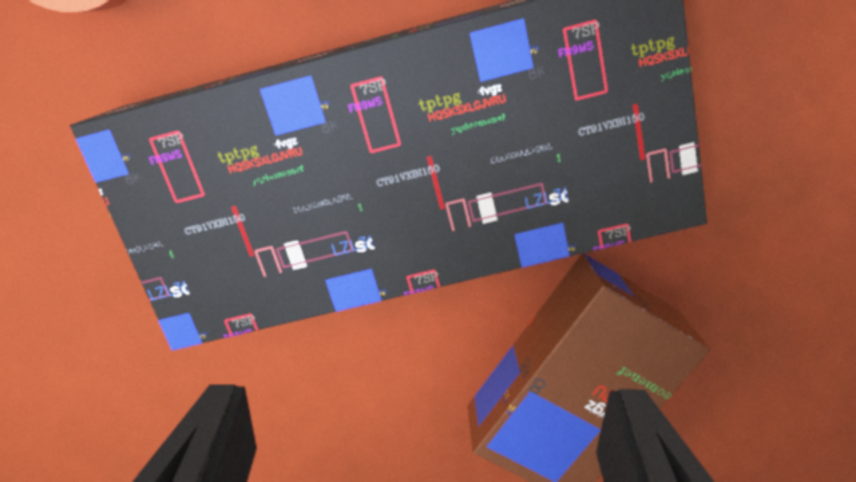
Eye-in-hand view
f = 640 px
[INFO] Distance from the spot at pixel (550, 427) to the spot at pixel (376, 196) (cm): 15
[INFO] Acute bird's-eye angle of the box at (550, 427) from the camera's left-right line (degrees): 58
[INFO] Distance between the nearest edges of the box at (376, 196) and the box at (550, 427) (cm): 2
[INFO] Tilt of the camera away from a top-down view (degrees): 21
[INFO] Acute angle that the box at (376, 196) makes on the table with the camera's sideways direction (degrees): 14
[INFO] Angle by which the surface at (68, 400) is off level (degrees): 0
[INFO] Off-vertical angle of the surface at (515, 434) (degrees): 90
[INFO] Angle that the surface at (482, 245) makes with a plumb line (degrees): 90
